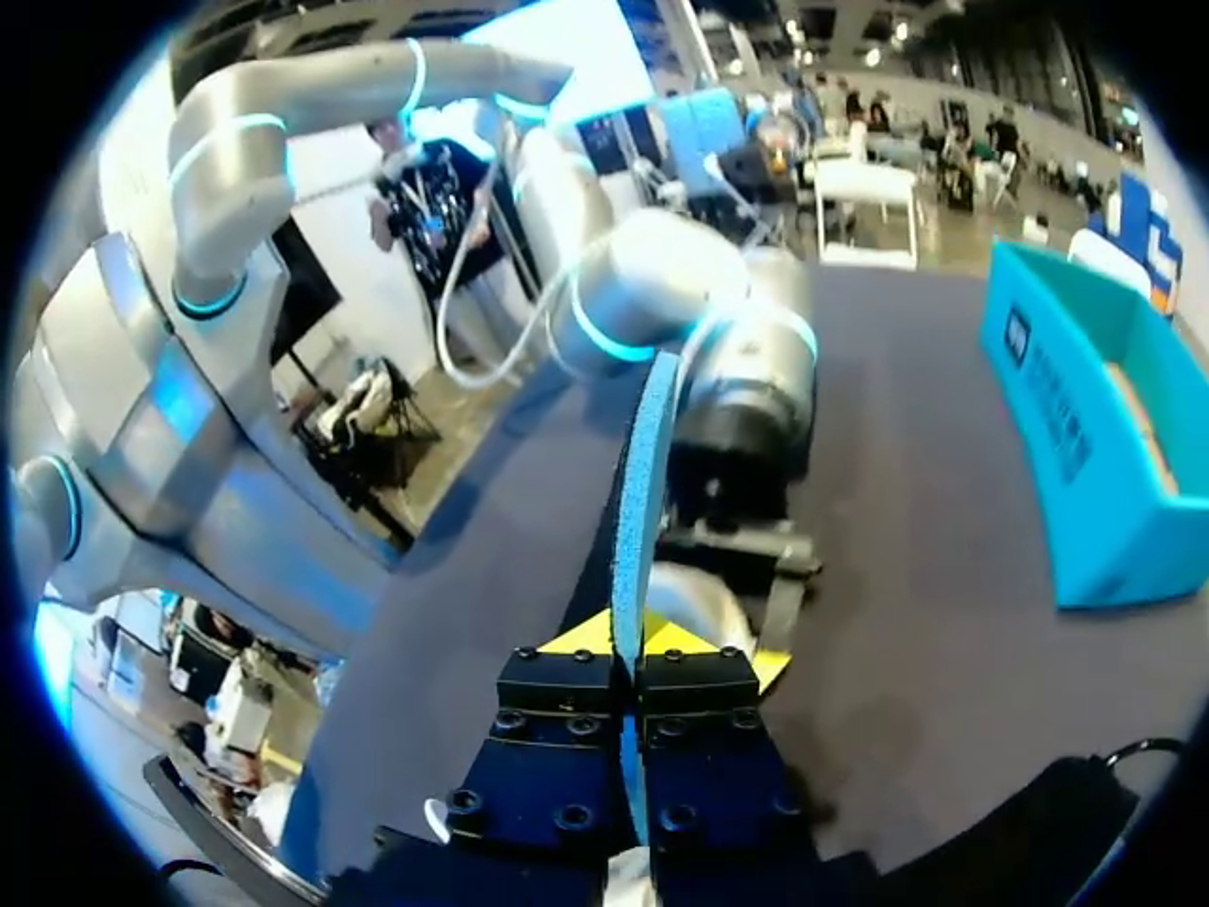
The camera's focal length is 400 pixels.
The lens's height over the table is 277 millimetres.
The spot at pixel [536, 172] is 272 millimetres above the table.
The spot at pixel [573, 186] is 241 millimetres above the table.
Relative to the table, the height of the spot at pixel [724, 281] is 146 millimetres.
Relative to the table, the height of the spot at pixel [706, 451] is 129 millimetres.
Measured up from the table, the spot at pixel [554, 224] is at 212 millimetres.
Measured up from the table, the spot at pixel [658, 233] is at 193 millimetres.
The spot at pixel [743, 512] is 69 millimetres above the table.
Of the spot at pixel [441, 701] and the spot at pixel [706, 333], the spot at pixel [706, 333] is higher.
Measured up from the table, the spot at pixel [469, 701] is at 0 millimetres.
